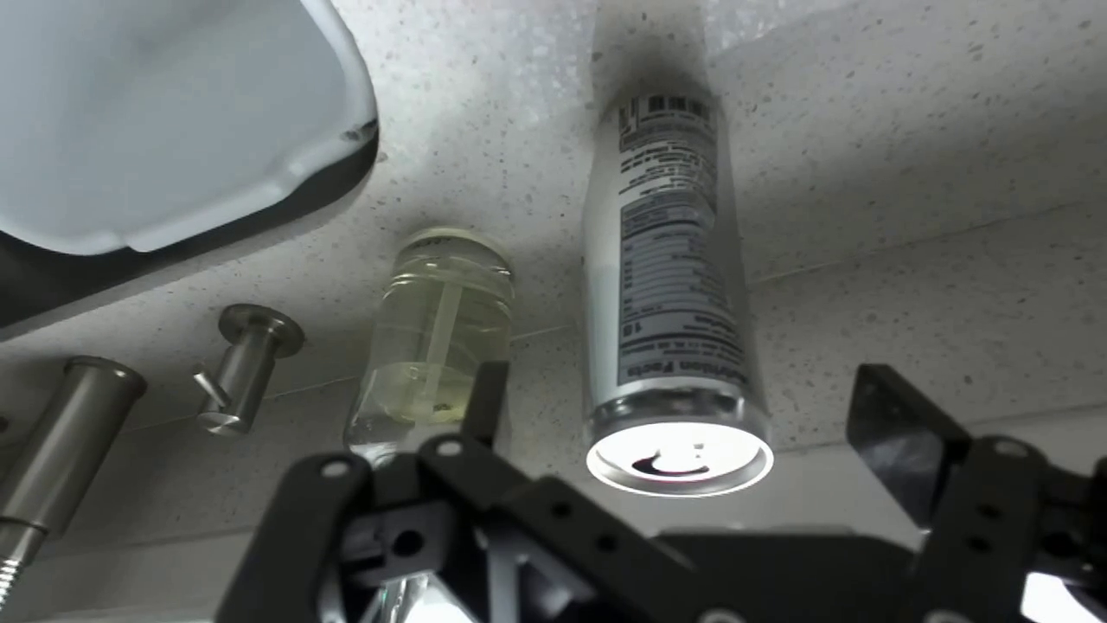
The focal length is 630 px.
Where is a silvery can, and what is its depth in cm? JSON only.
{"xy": [670, 285], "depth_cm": 19.7}
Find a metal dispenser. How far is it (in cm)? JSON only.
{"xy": [250, 368], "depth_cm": 39.3}
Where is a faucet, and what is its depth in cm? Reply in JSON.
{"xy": [74, 432], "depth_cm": 43.8}
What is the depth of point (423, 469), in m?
0.110
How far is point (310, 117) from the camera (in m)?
0.335
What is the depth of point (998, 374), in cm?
27.2
